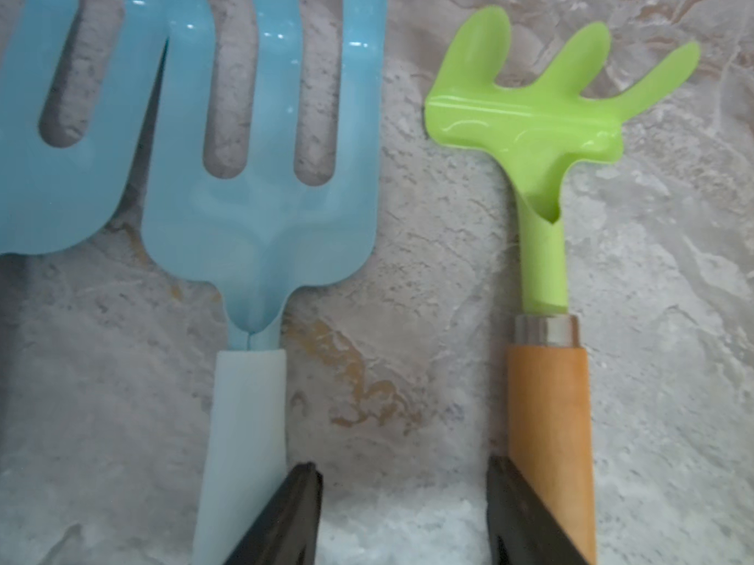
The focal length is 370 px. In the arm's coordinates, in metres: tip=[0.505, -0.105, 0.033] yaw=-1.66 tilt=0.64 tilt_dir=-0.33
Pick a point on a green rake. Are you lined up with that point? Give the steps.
Green rake: at (549, 413)
Spot straight below the gripper: (393, 449)
Offset right in the image ≈ 0.040 m
Offset up in the image ≈ 0.013 m
Image right, in the arm's axes = (cos(yaw), sin(yaw)) = (cos(-1.66), sin(-1.66)) = (-0.089, -0.996)
Image up, in the arm's axes = (-sin(yaw), cos(yaw)) = (0.996, -0.089)
Move = offset right × image right + offset up × image up = 0.040 × (-0.089, -0.996) + 0.013 × (0.996, -0.089) = (0.009, -0.041) m
Goal = tip + move = (0.505, -0.105) + (0.009, -0.041) = (0.514, -0.146) m
Length of the move = √(0.009² + (-0.041)²) = 0.042 m
Lined up (within 0.02 m)? 0.042 ≥ 0.02, so no
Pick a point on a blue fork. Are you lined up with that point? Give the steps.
Blue fork: at (261, 215)
Spot straight below the gripper: (393, 449)
Offset right in the image ≈ -0.040 m
Offset up in the image ≈ 0.064 m
Image right, in the arm's axes = (cos(yaw), sin(yaw)) = (cos(-1.66), sin(-1.66)) = (-0.089, -0.996)
Image up, in the arm's axes = (-sin(yaw), cos(yaw)) = (0.996, -0.089)
Move = offset right × image right + offset up × image up = -0.040 × (-0.089, -0.996) + 0.064 × (0.996, -0.089) = (0.067, 0.034) m
Goal = tip + move = (0.505, -0.105) + (0.067, 0.034) = (0.572, -0.071) m
Length of the move = √(0.067² + 0.034²) = 0.075 m
Lined up (within 0.02 m)? 0.075 ≥ 0.02, so no
